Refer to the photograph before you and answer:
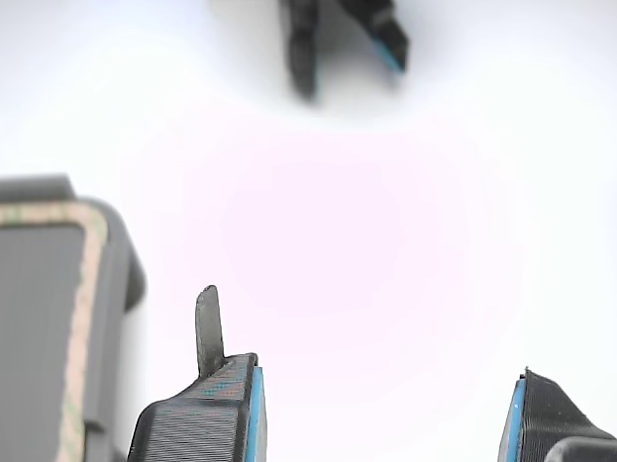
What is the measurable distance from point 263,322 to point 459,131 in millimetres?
181

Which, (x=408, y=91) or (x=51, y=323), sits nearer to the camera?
(x=51, y=323)

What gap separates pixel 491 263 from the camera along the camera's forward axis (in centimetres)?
37.7

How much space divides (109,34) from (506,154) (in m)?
0.304

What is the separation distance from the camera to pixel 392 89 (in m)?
0.450

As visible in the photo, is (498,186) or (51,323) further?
(498,186)

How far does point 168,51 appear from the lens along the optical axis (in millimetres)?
469

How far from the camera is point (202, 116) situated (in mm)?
435

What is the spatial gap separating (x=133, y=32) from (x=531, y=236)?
12.67 inches

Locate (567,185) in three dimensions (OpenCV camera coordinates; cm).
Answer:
(16.6, -3.0, 40.9)

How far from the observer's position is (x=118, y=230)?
1.059 feet

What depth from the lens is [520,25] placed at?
0.494 m

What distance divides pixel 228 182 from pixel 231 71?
0.096m

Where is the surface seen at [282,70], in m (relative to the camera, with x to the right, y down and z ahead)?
(-0.018, -0.110, 0.458)

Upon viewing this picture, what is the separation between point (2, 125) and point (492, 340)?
1.164 feet

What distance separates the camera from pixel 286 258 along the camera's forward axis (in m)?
0.377

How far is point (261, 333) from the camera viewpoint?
0.351 metres

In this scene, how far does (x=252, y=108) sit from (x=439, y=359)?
0.667 feet

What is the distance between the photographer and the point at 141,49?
0.471 m

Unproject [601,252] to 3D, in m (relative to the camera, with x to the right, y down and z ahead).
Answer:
(0.178, 0.013, 0.382)
